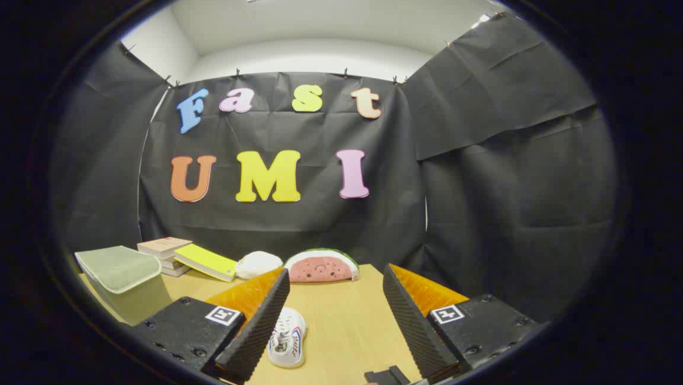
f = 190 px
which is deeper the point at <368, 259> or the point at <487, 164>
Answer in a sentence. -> It would be the point at <368, 259>.
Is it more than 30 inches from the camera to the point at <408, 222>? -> Yes.
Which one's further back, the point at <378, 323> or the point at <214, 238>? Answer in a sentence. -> The point at <214, 238> is further away.
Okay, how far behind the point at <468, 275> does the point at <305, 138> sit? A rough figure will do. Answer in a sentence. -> The gap is 14 inches.
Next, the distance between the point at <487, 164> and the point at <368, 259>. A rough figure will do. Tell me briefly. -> Roughly 34 inches in a straight line.
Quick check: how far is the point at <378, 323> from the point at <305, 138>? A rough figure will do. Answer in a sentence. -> They're about 42 inches apart.
